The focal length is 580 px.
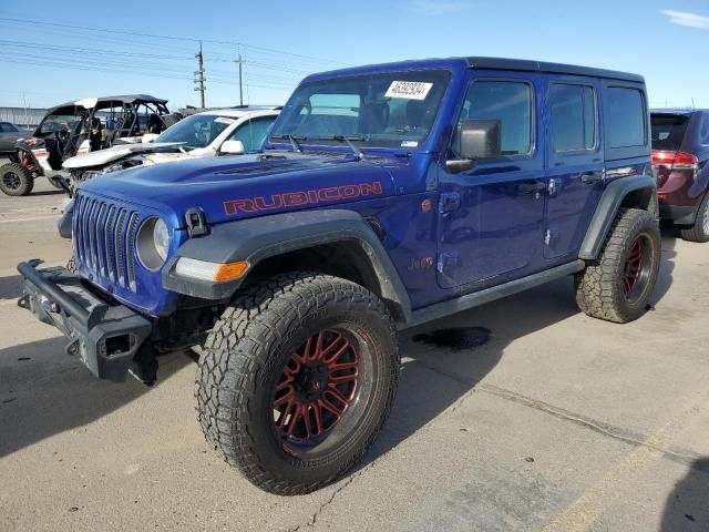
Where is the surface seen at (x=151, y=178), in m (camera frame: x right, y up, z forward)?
(-1.00, 0.43, 2.86)

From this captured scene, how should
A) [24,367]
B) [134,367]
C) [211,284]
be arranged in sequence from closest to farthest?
[211,284] → [134,367] → [24,367]

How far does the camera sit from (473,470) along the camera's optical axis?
9.09 ft

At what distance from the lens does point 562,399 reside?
350 cm

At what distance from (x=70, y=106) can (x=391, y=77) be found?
11380 mm

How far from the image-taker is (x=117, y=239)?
2686 mm

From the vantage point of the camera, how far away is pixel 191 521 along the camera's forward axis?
2.41 metres

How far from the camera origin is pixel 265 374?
2316mm

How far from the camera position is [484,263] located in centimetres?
350

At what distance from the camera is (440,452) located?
2.92m

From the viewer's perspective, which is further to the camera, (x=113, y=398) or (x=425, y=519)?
(x=113, y=398)

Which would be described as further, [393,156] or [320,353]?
[393,156]

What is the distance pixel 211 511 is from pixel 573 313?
12.2ft

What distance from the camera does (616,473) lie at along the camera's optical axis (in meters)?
2.75

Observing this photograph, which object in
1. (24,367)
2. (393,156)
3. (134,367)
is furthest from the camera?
(24,367)

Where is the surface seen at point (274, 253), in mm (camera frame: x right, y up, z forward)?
(-328, 52, 2379)

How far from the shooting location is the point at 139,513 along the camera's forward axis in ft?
8.07

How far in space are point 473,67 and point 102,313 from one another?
7.77ft

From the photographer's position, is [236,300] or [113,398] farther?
[113,398]

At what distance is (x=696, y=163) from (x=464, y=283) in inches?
224

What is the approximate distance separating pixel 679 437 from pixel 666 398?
49 cm

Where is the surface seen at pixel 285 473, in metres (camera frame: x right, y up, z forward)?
(-0.29, -0.88, 2.46)

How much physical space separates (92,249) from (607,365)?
332 centimetres
